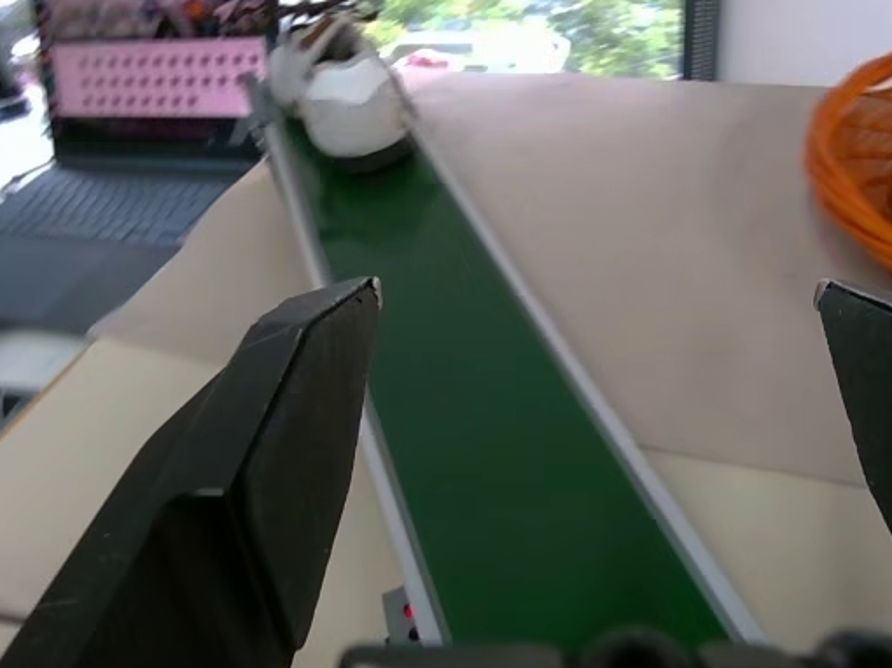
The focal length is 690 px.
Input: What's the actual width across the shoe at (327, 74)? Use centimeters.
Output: That'd be about 6.4 cm.
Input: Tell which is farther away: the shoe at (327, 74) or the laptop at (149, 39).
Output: The laptop is deeper.
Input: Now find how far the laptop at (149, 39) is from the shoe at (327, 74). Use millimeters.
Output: The distance is about 505 mm.
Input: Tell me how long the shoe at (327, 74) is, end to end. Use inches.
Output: Maybe 4.2 in.
